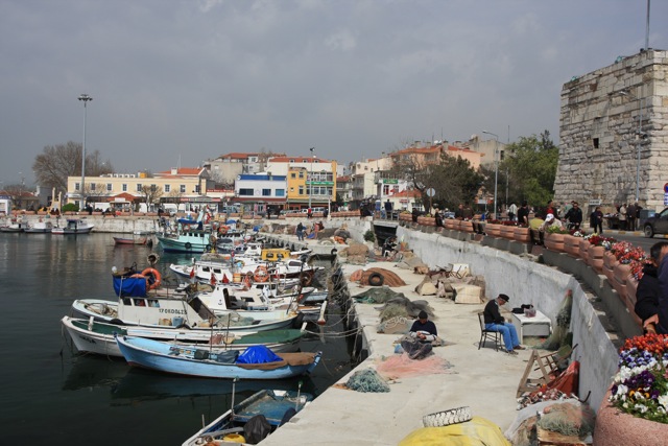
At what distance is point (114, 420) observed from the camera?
1551cm

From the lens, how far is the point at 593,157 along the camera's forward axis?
30.4 metres

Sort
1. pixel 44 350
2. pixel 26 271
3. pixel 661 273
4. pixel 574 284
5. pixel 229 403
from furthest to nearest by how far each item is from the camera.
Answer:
pixel 26 271 > pixel 44 350 > pixel 229 403 > pixel 574 284 > pixel 661 273

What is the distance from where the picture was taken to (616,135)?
28.5 metres

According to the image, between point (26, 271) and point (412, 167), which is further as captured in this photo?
point (412, 167)

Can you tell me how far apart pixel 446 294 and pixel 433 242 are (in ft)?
33.4

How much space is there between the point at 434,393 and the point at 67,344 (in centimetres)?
1532

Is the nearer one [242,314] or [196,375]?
[196,375]

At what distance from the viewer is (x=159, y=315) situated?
21.3 m

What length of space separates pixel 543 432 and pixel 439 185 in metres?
53.2

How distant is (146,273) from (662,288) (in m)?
20.4

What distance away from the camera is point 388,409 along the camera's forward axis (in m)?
10.8

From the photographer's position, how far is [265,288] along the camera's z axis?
28266 millimetres

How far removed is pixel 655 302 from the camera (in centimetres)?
713

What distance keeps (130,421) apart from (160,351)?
3.48 meters

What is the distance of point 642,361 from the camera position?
18.0 ft

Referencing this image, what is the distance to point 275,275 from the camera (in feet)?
111

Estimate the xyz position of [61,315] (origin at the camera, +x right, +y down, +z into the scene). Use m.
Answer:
(-11.70, 3.98, 28.06)

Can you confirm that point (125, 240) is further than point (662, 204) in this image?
Yes

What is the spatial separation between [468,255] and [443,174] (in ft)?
113

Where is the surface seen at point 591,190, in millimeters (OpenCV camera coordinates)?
(12034, -1513, 30625)

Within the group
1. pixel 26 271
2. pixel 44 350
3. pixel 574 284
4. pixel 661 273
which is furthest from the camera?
pixel 26 271

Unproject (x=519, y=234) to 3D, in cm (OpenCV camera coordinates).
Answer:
(590, 37, 2086)
